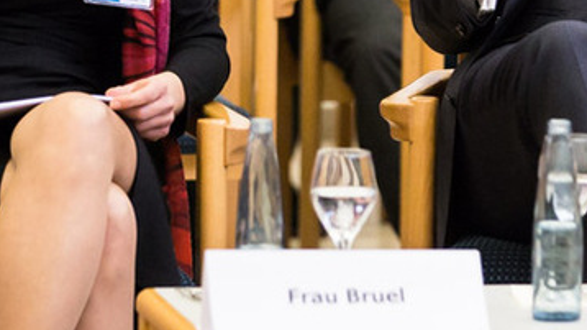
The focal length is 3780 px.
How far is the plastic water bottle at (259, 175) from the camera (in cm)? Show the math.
Edges: (259, 117), (259, 249)
Real span ≈ 16.5 cm
Apparent span = 249 - 117 = 132 px
Depth = focal length · real span / apparent span = 3780 · 16.5 / 132 = 472.5 cm
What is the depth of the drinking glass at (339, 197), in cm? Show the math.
Edges: (344, 146), (344, 250)
Real span ≈ 13.0 cm
Apparent span = 250 - 146 = 104 px
Depth = focal length · real span / apparent span = 3780 · 13.0 / 104 = 472.5 cm
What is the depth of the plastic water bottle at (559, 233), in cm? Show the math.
Edges: (557, 119), (557, 322)
Real span ≈ 24.5 cm
Apparent span = 322 - 119 = 203 px
Depth = focal length · real span / apparent span = 3780 · 24.5 / 203 = 456.2 cm
